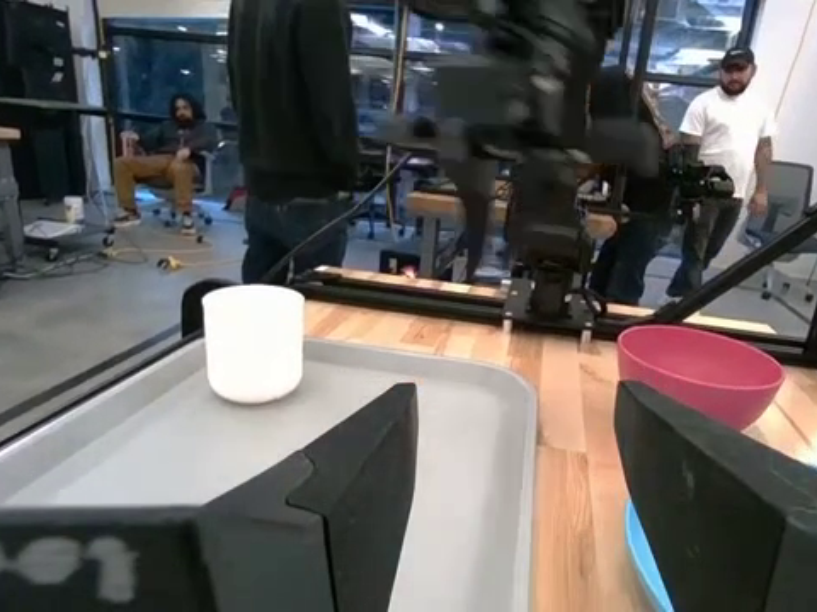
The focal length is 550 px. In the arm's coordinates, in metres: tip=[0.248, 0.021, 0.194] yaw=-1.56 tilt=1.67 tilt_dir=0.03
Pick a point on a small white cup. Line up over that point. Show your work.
Small white cup: pixel (252, 342)
Spot straight below the gripper: below the image
Offset right in the image ≈ -0.194 m
Offset up in the image ≈ 0.358 m
Image right, in the arm's axes = (cos(yaw), sin(yaw)) = (cos(-1.56), sin(-1.56)) = (0.011, -1.000)
Image up, in the arm's axes = (-sin(yaw), cos(yaw)) = (1.000, 0.011)
Move = offset right · image right + offset up · image up = -0.194 · (0.011, -1.000) + 0.358 · (1.000, 0.011) = (0.356, 0.198) m
New position = tip + move = (0.248, 0.021) + (0.356, 0.198) = (0.604, 0.219) m
Distance to move = √(0.356² + 0.198²) = 0.407 m
Lined up to begin with (within 0.02 m)? 0.407 ≥ 0.02, so no
